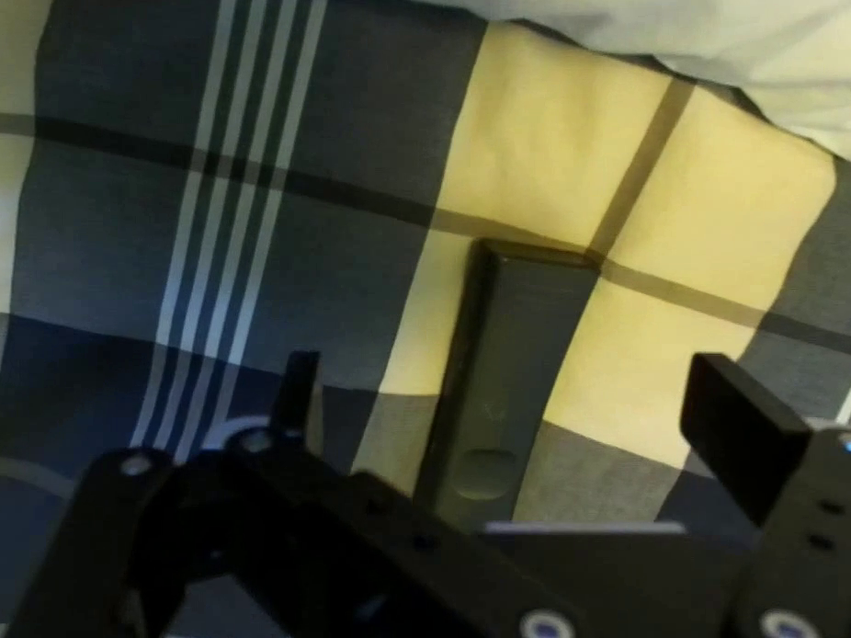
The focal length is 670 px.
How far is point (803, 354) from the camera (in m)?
0.303
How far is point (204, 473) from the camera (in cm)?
11.4
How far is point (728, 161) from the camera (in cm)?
27.2
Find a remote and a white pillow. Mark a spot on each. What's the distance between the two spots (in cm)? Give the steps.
Remote: pixel (515, 343), depth ≈ 28.4 cm
White pillow: pixel (790, 59), depth ≈ 21.9 cm
Offset across the image ≈ 12.2 cm
Depth offset = 28.4 - 21.9 = 6.5 cm
Total distance = sqrt(offset across the image^2 + depth offset^2) = sqrt(12.2^2 + 6.5^2) = 13.8 cm
